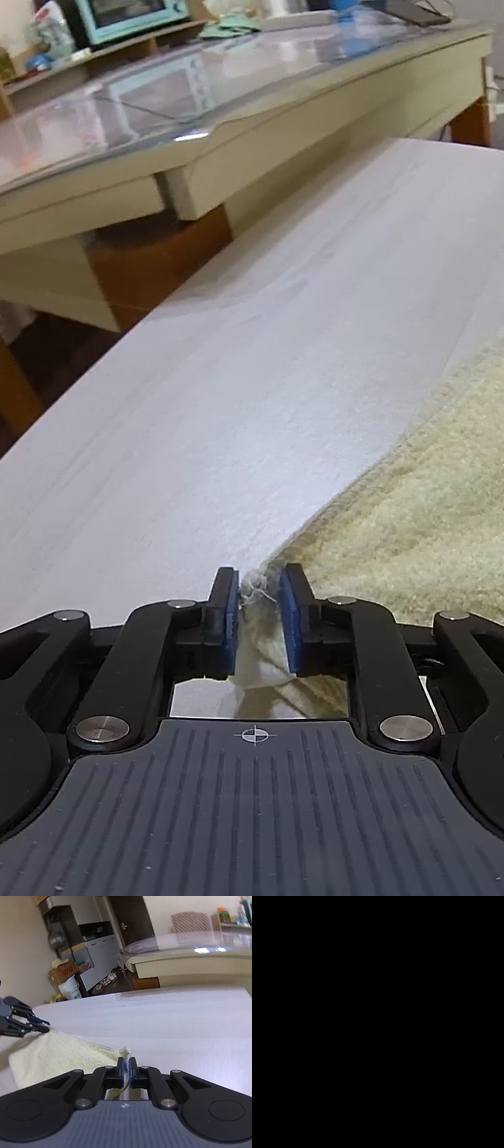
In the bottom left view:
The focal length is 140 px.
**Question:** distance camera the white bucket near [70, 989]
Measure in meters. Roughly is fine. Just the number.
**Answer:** 2.07

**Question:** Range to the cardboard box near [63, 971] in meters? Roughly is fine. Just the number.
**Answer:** 1.94

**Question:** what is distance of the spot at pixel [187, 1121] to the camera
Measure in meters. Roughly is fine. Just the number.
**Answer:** 0.04

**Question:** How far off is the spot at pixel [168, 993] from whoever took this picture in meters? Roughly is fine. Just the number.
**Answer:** 0.27

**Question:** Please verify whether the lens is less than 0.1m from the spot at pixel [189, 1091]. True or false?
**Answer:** true

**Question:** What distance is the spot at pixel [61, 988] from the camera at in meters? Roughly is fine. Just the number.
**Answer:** 2.02

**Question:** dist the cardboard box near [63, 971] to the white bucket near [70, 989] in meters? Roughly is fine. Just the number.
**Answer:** 0.31

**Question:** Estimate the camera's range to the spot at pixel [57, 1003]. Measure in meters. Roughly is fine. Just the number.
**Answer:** 0.46

